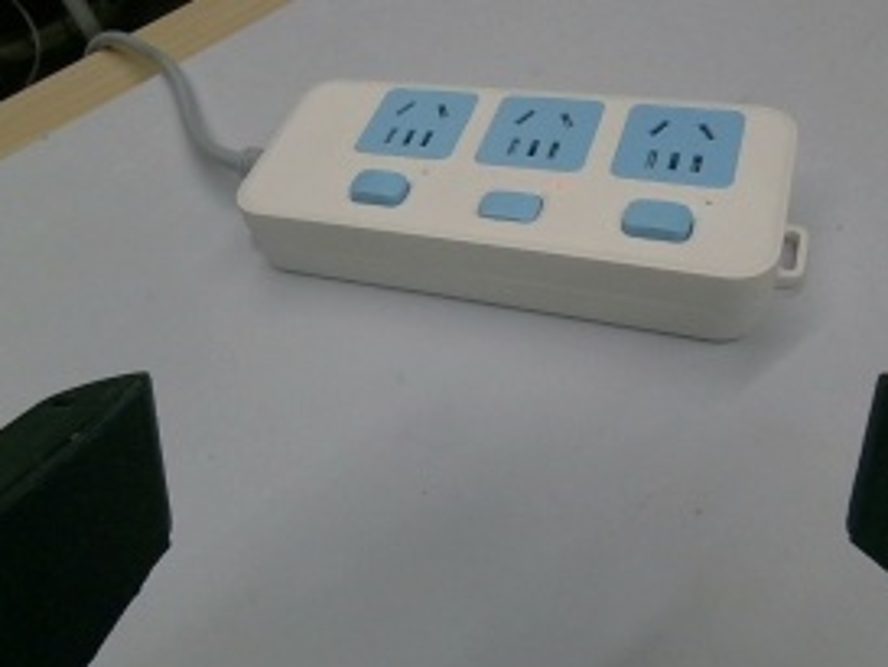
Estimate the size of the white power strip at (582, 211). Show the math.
True size ≈ 16.3 cm
Endpoints: (242, 188), (784, 226)
Size in pixels = √((784 - 242)² + (226 - 188)²) = 543 px
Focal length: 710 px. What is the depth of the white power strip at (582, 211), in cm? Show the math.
Distance = focal length · true size / size in pixels = 710 · 16.3 / 543 = 21.3 cm
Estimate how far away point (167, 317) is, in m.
0.24
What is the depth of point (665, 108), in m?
0.22
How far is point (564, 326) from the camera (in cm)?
21.4
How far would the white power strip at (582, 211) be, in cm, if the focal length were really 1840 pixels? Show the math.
Distance = focal length · true size / size in pixels = 1840 · 16.3 / 543 = 55.2 cm
